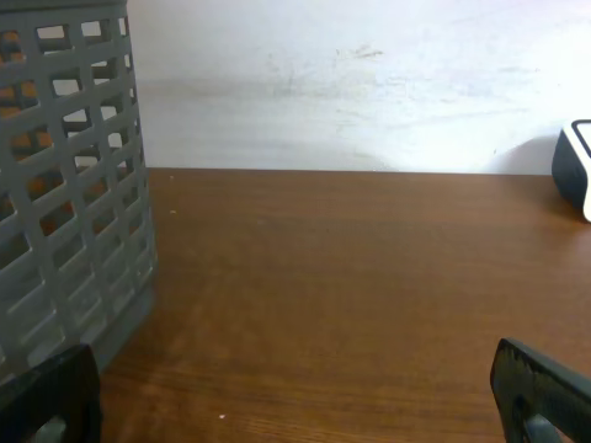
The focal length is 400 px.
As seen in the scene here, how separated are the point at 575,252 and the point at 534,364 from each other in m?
0.415

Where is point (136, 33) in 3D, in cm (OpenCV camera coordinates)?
(-24.1, -28.4, 60.2)

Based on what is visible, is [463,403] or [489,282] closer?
[463,403]

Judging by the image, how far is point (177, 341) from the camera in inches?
13.42

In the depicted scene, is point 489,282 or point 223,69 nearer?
point 489,282

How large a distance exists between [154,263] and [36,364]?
0.429 feet

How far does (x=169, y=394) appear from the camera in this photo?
0.969 feet

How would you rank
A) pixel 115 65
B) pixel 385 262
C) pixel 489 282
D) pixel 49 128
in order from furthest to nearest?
pixel 385 262 > pixel 489 282 > pixel 115 65 > pixel 49 128

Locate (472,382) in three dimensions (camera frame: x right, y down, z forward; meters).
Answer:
(0.129, 0.117, 0.288)

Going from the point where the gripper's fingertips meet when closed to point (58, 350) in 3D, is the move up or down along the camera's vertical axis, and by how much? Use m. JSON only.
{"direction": "down", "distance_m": 0.047}

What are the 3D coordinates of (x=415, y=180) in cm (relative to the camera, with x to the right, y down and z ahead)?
(17.7, -6.1, 58.7)

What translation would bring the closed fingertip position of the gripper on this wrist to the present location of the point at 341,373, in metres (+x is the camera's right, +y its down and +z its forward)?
(0.035, 0.081, 0.207)

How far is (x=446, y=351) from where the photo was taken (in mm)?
314

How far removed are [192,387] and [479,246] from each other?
1.067ft

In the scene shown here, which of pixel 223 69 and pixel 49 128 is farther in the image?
pixel 223 69

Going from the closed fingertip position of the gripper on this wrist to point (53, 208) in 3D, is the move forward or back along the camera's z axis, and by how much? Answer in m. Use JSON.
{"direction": "forward", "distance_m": 0.134}

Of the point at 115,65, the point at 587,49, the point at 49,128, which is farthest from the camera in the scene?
the point at 587,49

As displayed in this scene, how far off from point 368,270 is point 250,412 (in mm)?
190

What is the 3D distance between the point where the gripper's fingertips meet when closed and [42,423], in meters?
0.053

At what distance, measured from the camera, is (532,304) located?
0.353 m

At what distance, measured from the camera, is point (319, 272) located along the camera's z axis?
413 mm

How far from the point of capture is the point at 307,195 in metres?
0.570

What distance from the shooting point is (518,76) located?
0.513m

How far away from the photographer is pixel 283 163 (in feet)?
2.142

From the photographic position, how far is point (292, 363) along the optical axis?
0.313 metres

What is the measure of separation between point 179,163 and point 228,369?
468 millimetres

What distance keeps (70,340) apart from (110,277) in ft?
0.163
